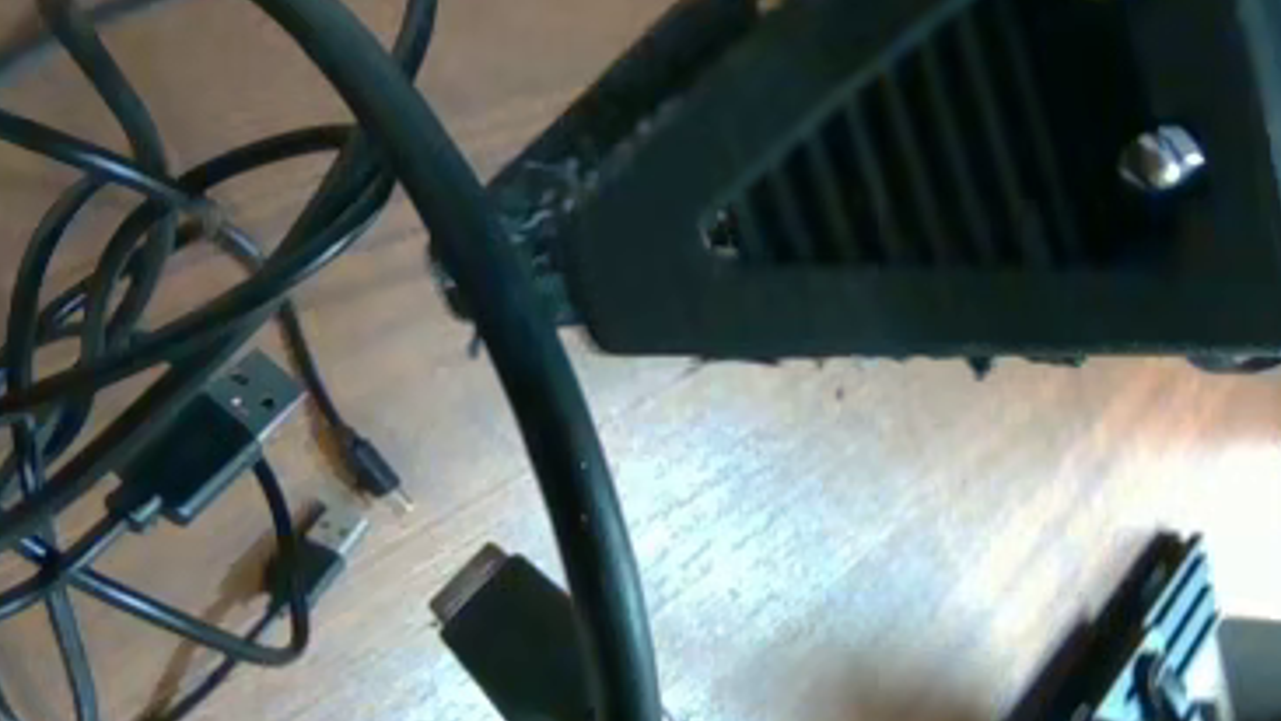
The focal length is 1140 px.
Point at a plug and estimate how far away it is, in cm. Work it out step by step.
Position in the image: (208, 449)
Edge pixels: (131, 521), (282, 370)
Span in the image = sqrt((282 - 131)^2 + (521 - 370)^2) = 214 px
True span: about 5.3 cm
Distance from the camera = focal length * true span / span in the image = 1140 * 5.3 / 214 = 28.2 cm
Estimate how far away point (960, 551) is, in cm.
51.9
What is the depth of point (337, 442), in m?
0.308
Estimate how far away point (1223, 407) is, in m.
0.751
